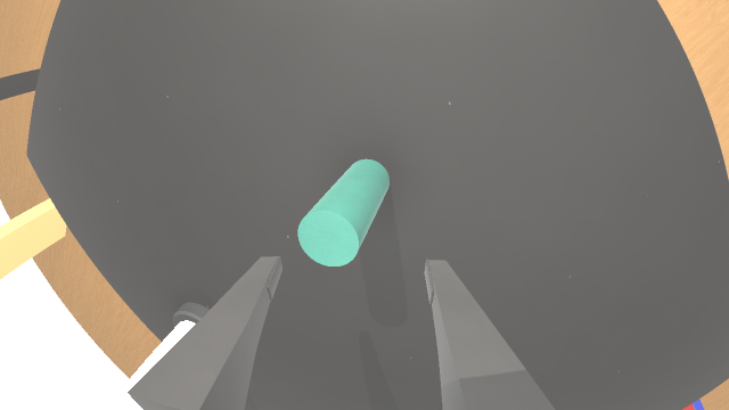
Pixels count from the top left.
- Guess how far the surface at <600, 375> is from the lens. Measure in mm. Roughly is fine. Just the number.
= 262
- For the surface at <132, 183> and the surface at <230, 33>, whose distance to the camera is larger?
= surface at <132, 183>
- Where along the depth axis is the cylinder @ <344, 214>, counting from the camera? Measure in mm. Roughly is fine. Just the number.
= 155
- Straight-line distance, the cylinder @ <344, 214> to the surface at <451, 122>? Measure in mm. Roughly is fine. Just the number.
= 102
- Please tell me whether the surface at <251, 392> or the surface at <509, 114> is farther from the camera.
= surface at <251, 392>
